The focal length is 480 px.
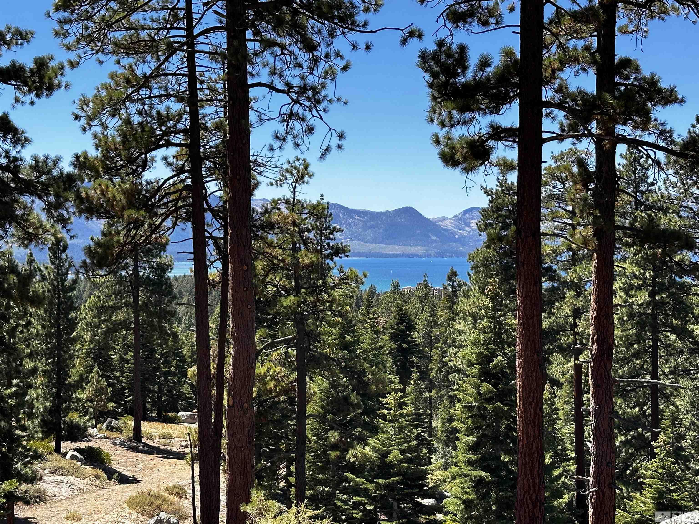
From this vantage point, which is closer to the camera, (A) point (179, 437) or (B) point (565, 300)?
(B) point (565, 300)

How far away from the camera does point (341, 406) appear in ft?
53.2

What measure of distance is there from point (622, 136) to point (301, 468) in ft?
38.6

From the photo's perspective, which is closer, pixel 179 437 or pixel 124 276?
pixel 124 276

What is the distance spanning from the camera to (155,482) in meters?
17.1

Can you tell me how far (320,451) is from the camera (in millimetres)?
17266

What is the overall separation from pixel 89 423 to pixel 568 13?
23.8 metres

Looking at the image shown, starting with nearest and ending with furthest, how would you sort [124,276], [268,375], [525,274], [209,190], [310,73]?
[525,274]
[310,73]
[209,190]
[268,375]
[124,276]

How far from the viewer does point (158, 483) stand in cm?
1684

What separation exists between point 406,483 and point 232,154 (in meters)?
13.0

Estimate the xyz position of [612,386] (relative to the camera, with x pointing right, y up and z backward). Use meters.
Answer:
(4.00, -1.90, -7.24)

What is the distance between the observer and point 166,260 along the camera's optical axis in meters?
24.3

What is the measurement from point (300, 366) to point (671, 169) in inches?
405

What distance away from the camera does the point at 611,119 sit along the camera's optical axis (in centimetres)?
553

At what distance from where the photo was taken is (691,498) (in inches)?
517

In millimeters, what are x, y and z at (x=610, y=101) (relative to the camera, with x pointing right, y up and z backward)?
(2898, 1788, -5297)

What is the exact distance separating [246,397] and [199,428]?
6.98ft

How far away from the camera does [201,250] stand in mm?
8242

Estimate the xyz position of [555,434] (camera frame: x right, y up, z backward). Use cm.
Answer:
(768, -643, -1777)

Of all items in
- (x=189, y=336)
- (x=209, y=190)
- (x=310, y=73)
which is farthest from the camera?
(x=189, y=336)

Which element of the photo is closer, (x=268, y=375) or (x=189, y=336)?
(x=268, y=375)

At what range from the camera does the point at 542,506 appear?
18.2ft

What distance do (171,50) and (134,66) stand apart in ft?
3.58
